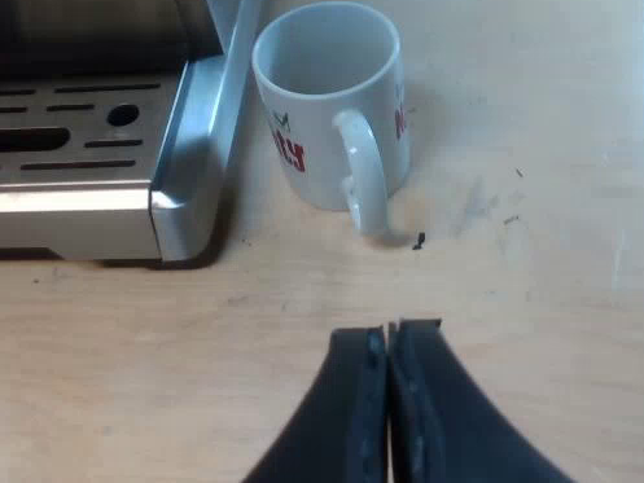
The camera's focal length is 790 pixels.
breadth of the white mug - 0.078 metres.
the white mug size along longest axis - 0.121 metres.
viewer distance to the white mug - 0.411 metres.
